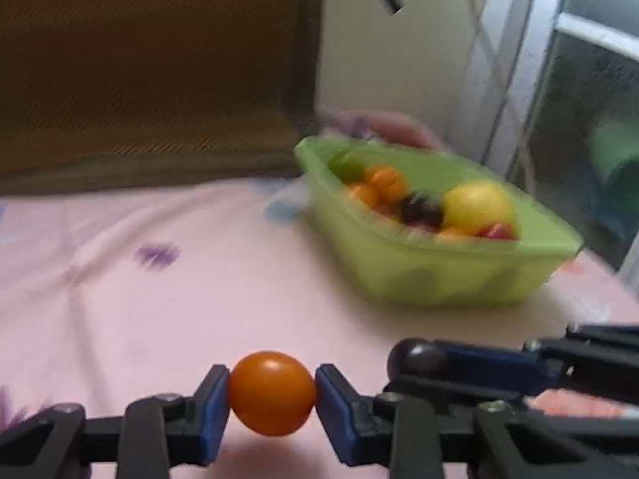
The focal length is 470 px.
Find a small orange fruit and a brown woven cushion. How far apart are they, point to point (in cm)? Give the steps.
Small orange fruit: at (272, 393), depth ≈ 14.3 cm
Brown woven cushion: at (118, 20), depth ≈ 34.0 cm
Difference in the image plane ≈ 28.5 cm
Depth difference = 34.0 - 14.3 = 19.7 cm
Distance = √(difference in the image plane² + depth difference²) = √(28.5² + 19.7²) = 34.6 cm
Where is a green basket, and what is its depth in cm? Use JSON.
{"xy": [425, 276], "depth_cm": 24.2}
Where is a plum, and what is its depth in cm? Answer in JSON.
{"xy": [415, 355], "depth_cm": 17.0}
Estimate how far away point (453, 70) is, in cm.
56.6
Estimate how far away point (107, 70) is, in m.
0.36
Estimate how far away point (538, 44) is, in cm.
50.6
